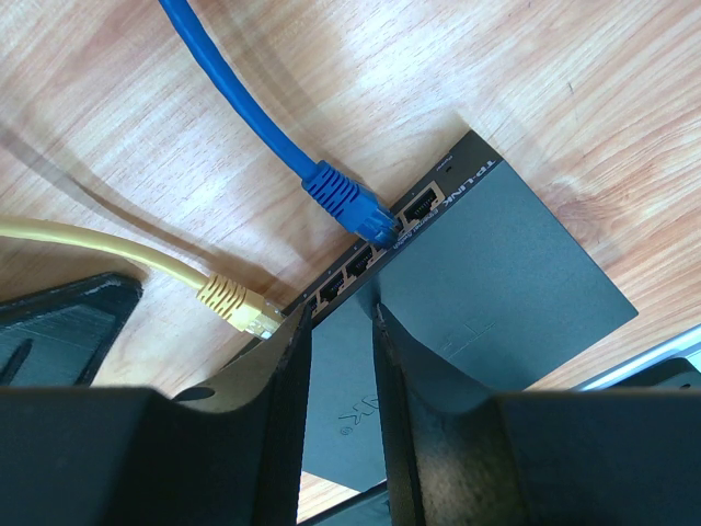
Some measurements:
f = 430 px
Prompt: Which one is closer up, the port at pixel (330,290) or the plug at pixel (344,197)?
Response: It looks like the plug is nearer.

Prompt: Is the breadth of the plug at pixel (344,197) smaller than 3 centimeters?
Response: Yes.

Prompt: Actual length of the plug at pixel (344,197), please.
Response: Best guess, 3.4 centimeters.

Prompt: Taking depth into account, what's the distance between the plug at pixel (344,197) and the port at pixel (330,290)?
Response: About 3.9 centimeters apart.

